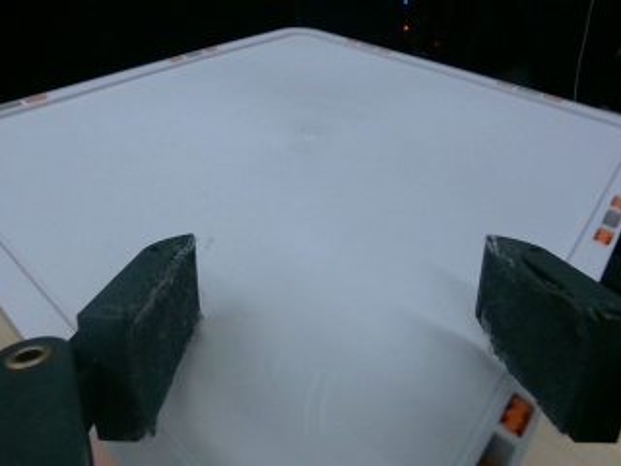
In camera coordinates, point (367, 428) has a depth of 9.1 cm.
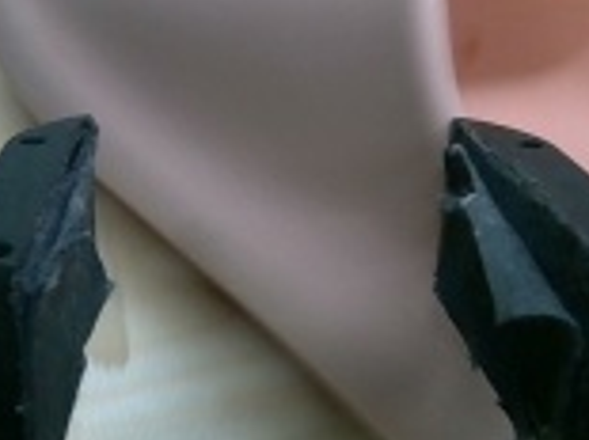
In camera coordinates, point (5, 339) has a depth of 7.0 cm.
